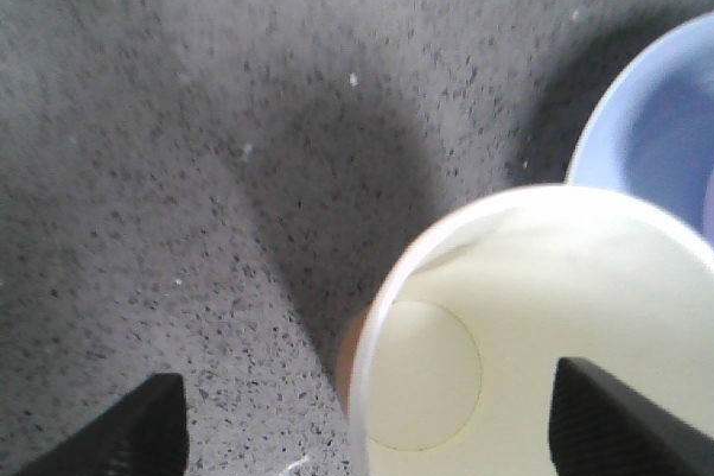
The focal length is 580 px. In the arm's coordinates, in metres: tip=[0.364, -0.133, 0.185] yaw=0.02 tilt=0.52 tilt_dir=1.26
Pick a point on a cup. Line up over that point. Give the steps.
Cup: at (534, 275)
Spot straight below the gripper: (367, 402)
Gap right in the image ≈ 0.056 m
Gap up in the image ≈ 0.031 m
Image right, in the arm's axes = (cos(yaw), sin(yaw)) = (cos(0.02), sin(0.02)) = (1.000, 0.020)
Image up, in the arm's axes = (-sin(yaw), cos(yaw)) = (-0.020, 1.000)
Move = gap right × image right + gap up × image up = 0.056 × (1.000, 0.020) + 0.031 × (-0.020, 1.000) = (0.055, 0.032) m
Target = tip + move = (0.364, -0.133) + (0.055, 0.032) = (0.419, -0.101) m
Length of the move = √(0.055² + 0.032²) = 0.064 m
Lined up already (within 0.02 m)? 0.064 ≥ 0.02, so no
